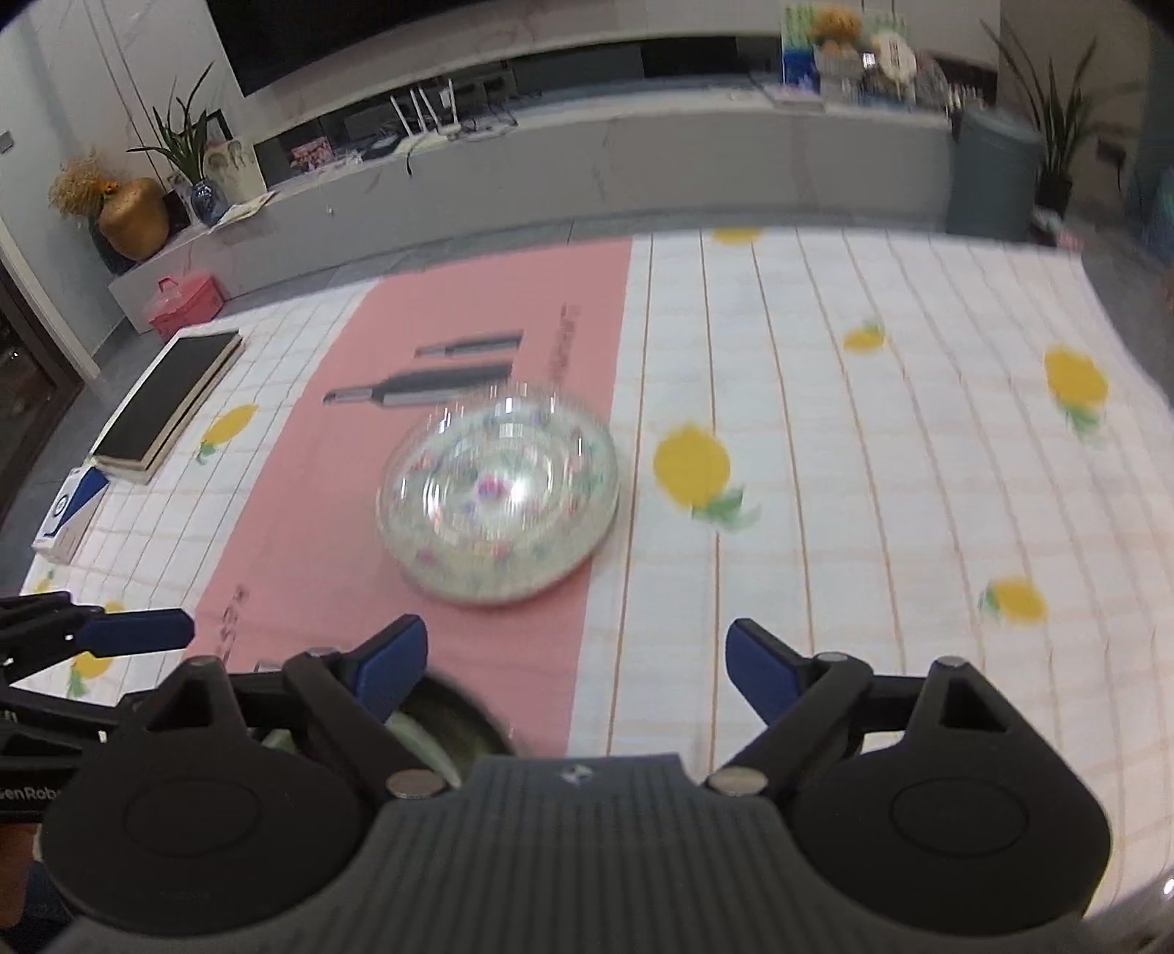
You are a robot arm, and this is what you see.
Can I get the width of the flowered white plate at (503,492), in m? 0.152
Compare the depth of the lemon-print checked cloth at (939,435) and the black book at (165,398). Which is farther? black book
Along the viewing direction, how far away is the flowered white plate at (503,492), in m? 0.341
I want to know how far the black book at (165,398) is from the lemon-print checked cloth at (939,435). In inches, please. 29.6
